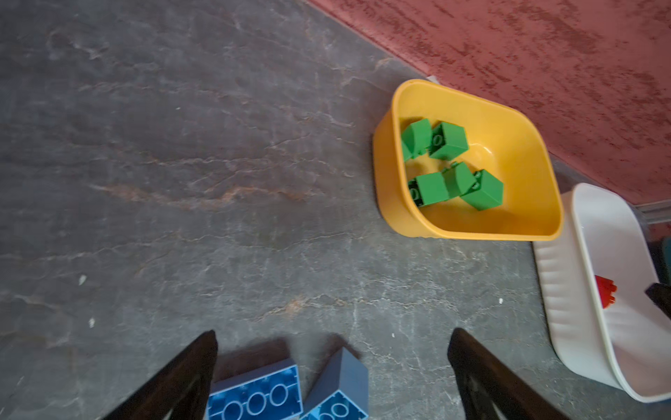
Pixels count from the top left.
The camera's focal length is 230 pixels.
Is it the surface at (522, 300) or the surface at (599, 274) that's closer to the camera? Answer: That would be the surface at (522, 300).
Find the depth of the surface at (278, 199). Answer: 23.7cm or so.
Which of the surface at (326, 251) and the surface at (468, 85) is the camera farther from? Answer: The surface at (468, 85) is more distant.
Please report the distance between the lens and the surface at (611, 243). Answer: I'd say 37.7cm.
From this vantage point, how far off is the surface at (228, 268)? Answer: About 20.5cm.
